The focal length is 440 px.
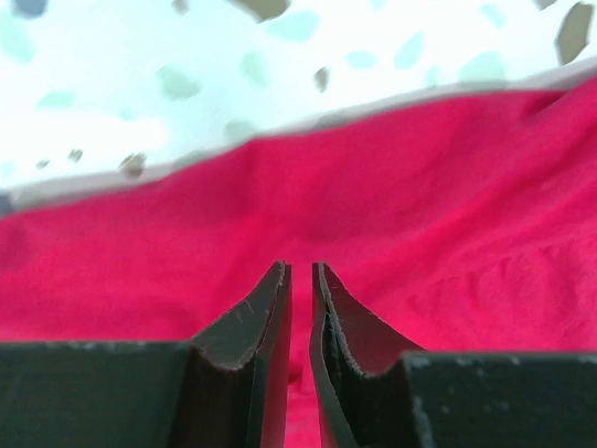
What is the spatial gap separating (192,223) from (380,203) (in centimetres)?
7.6

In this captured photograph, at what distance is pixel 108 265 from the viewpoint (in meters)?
0.175

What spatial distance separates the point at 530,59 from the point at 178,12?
125mm

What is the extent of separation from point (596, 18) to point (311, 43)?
0.333 feet

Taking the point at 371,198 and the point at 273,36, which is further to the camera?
the point at 371,198

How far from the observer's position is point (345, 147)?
0.548 ft

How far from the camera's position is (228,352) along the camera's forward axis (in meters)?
0.074

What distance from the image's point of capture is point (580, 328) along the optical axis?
21.3 centimetres

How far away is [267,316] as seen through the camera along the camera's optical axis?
0.313 feet

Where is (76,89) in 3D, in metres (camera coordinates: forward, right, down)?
(0.152, -0.078, -0.047)

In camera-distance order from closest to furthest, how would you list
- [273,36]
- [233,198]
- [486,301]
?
[273,36], [233,198], [486,301]

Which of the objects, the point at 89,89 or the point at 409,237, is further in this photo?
the point at 409,237

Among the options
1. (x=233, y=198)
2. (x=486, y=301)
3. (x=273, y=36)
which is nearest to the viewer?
(x=273, y=36)

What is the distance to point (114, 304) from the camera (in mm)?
181

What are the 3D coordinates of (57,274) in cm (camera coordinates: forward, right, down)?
(17.3, -9.6, 2.0)

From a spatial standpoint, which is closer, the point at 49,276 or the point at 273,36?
the point at 273,36

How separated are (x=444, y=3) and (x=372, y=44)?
2.7 centimetres

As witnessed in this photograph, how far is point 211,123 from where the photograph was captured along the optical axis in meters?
0.161

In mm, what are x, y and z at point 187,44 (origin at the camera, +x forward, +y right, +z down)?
(146, -38, -61)

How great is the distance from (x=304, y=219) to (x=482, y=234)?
0.244 ft

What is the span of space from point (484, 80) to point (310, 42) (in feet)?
0.218

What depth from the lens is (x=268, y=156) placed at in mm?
166

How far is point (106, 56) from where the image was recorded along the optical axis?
14.7 centimetres
